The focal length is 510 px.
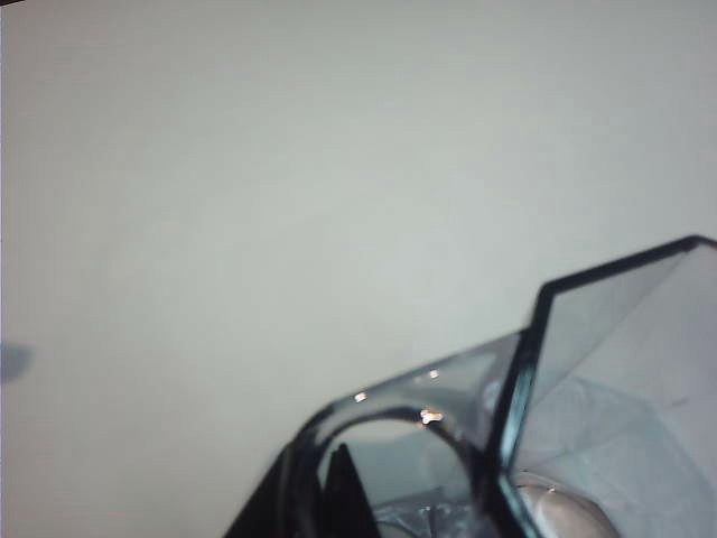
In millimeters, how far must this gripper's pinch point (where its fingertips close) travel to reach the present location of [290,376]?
99

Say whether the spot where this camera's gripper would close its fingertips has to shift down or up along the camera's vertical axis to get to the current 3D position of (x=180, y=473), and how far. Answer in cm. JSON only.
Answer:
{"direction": "down", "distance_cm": 3.3}

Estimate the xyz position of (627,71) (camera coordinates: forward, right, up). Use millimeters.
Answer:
(299, 153, 114)

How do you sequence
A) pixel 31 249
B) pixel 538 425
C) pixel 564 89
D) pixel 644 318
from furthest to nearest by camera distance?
pixel 564 89 > pixel 31 249 > pixel 644 318 > pixel 538 425

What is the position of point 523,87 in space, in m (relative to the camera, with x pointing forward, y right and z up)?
(0.297, 0.092, 0.104)

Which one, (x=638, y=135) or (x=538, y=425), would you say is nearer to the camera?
(x=538, y=425)

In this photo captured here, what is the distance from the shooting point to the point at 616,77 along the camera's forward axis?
296 mm

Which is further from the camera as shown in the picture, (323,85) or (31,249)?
(323,85)

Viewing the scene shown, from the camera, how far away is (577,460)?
176mm

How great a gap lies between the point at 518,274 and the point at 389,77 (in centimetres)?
16.6

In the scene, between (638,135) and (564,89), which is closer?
(638,135)

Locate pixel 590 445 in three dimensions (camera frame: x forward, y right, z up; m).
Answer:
(0.178, 0.079, -0.062)

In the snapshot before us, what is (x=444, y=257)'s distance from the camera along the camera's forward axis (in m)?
0.22

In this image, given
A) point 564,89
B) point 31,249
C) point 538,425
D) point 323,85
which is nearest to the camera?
point 538,425

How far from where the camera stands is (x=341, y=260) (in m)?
0.23

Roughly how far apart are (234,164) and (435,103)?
119 mm

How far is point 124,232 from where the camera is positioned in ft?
0.82

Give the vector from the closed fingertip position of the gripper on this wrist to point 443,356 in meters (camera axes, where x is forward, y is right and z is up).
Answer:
(0.097, 0.039, 0.003)

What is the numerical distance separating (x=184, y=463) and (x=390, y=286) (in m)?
0.10

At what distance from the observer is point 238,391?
191mm

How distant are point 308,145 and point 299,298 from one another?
10.5 centimetres

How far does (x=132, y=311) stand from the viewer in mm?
219

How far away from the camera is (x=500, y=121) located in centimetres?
27.9

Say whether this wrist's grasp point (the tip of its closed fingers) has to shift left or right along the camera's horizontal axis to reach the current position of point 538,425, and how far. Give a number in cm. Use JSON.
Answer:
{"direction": "right", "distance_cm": 7.1}

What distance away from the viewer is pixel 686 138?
0.26 metres

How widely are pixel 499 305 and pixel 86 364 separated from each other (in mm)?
167
